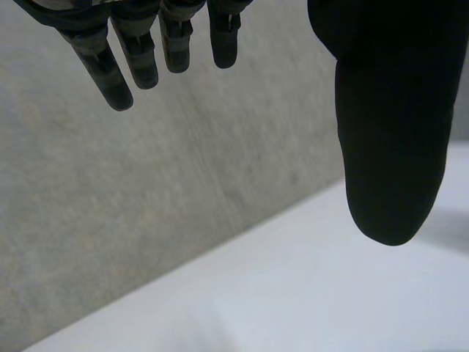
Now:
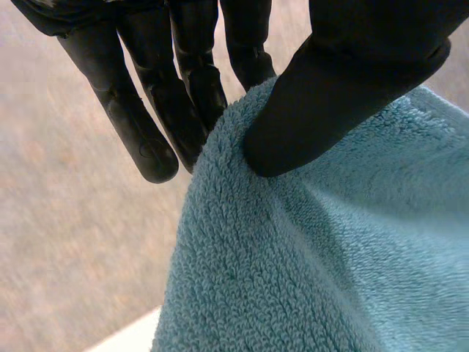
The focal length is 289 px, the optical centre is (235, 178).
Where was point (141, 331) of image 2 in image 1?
[137, 302]
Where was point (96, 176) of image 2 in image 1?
[95, 142]
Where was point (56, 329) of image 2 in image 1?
[50, 295]
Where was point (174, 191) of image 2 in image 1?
[176, 163]
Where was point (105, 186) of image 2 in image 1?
[105, 153]
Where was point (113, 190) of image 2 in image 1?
[113, 158]
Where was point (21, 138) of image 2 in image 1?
[15, 96]
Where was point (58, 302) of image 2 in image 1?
[54, 269]
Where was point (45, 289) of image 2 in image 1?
[39, 255]
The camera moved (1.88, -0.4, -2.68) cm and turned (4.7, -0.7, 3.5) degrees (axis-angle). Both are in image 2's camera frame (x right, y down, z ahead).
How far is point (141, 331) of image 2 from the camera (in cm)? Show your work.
In image 1: (137, 302)
Lens distortion: small
With the camera's turn undone = (137, 302) rotated by (-4.7, 0.7, -3.5) degrees = (146, 337)
Parallax in y = 337 - 331 = 6 px, too small to triangulate
Depth ≈ 61.6 cm
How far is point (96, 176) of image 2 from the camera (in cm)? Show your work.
In image 1: (95, 142)
Lens distortion: small
With the camera's turn undone = (95, 142) rotated by (-4.7, 0.7, -3.5) degrees = (99, 174)
Parallax in x = 99 - 96 = 3 px, too small to triangulate
Depth ≈ 64.9 cm
